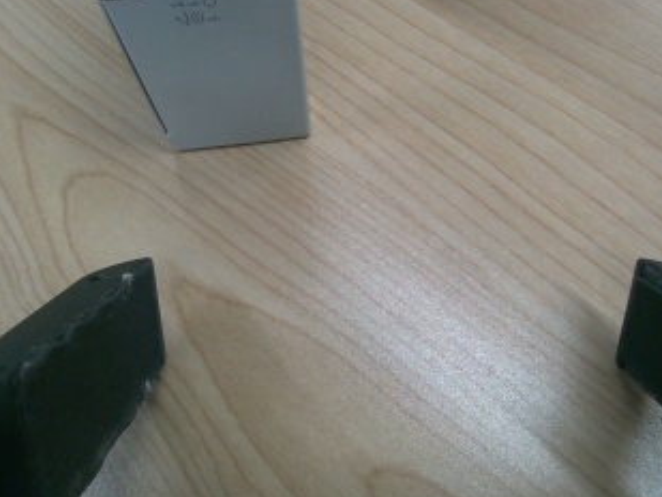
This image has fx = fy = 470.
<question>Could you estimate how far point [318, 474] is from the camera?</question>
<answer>8.8 centimetres.</answer>
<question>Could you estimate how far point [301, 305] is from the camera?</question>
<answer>10.3 centimetres.</answer>
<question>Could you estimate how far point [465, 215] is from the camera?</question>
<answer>11.2 centimetres.</answer>
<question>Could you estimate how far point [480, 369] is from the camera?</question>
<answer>9.5 centimetres.</answer>
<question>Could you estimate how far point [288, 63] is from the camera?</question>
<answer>10.1 centimetres.</answer>
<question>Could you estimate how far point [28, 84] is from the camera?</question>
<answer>13.6 centimetres.</answer>
